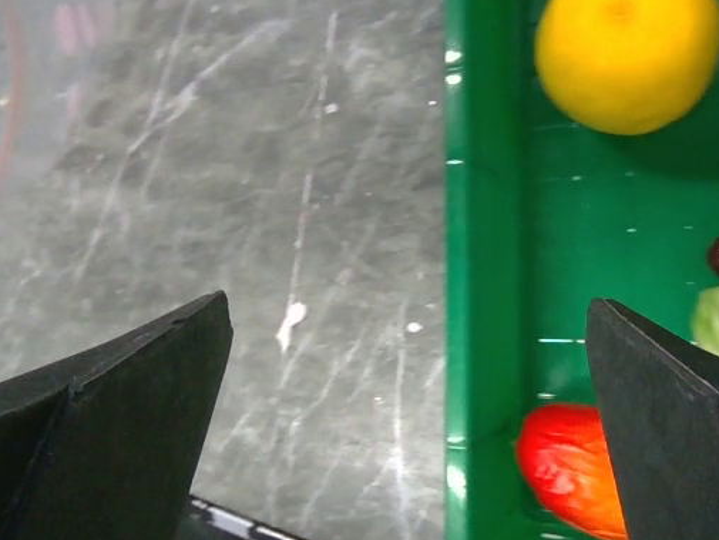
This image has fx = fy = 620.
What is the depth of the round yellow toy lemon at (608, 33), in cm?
25.3
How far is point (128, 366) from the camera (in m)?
0.100
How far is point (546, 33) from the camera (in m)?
0.263
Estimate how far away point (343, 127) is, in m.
0.373
